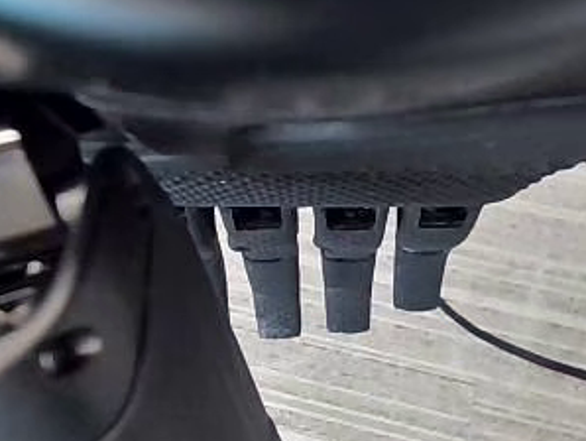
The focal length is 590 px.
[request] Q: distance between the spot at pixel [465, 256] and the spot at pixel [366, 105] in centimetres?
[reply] Best guess: 66 cm.
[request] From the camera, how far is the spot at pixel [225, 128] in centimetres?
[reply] 7 cm or so.
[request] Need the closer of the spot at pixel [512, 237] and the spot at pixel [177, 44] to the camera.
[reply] The spot at pixel [177, 44] is nearer the lens.
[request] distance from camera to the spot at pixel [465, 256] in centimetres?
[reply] Looks like 69 cm.
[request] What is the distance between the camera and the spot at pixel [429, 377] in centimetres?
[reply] About 66 cm.
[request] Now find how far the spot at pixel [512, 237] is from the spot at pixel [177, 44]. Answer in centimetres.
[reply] 69 cm
